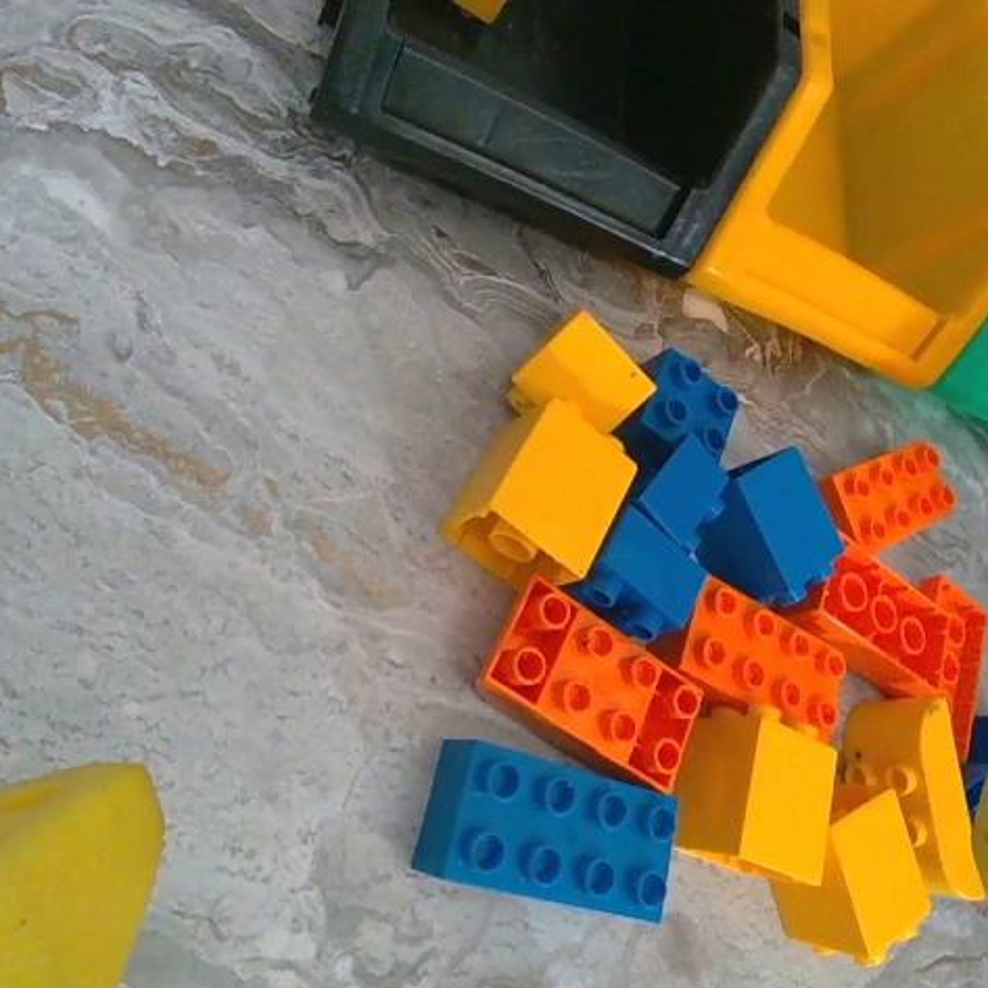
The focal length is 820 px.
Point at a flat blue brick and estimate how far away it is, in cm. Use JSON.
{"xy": [546, 830], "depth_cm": 19.9}
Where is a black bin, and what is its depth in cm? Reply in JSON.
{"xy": [506, 126], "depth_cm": 22.1}
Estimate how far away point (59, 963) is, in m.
0.076
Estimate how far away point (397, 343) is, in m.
0.232
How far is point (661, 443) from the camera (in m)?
0.250
